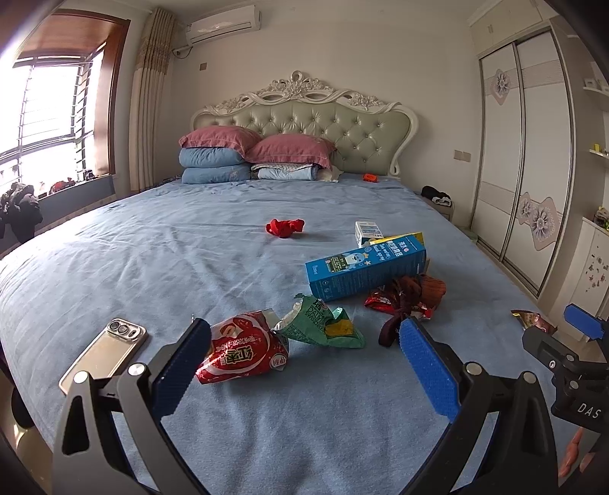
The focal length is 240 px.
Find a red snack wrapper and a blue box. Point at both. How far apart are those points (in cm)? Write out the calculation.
Red snack wrapper: pixel (244, 348), depth ≈ 21.0 cm
Blue box: pixel (347, 273), depth ≈ 31.4 cm
Difference in the image plane ≈ 13.3 cm
Depth difference = 31.4 - 21.0 = 10.4 cm
Total distance = sqrt(difference in the image plane^2 + depth difference^2) = sqrt(13.3^2 + 10.4^2) = 16.9 cm
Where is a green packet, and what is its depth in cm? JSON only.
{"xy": [311, 322], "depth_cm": 23.4}
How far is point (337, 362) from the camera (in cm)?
23.8
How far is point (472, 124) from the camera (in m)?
1.58
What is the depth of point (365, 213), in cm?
80.6
